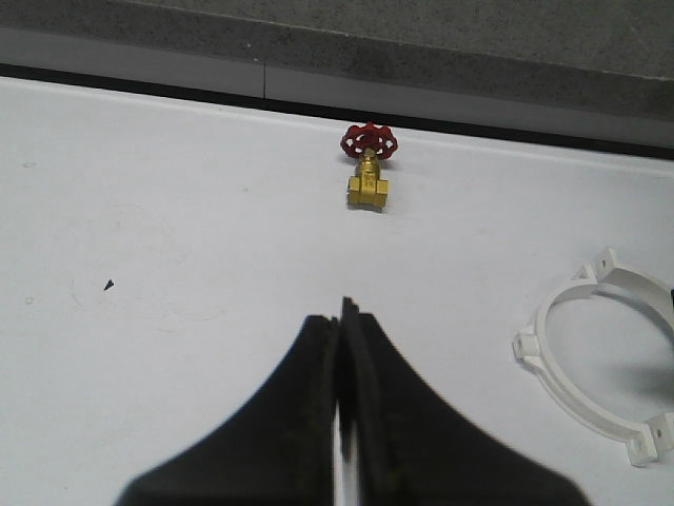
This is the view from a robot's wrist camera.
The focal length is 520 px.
Q: I need to know if pixel <416, 174> is closer than 1 m to the camera. Answer yes or no.
A: Yes
Q: Given pixel <554, 426> and pixel <326, 425>, return the one closer to the camera.
A: Pixel <326, 425>
Q: Pixel <343, 224> closer than pixel <19, 78>? Answer yes or no.
A: Yes
Q: What's the depth of pixel <621, 445> in this frame?
A: ~0.346 m
Q: Tell me how far into the scene pixel <551, 201> sits, measured from the camera.
A: ~0.495 m
Q: What's the straight distance from pixel <19, 78> over to pixel <621, 445>?
A: ~0.609 m
Q: Let me check the distance from pixel <343, 224> to pixel <554, 426>.
A: ~0.218 m
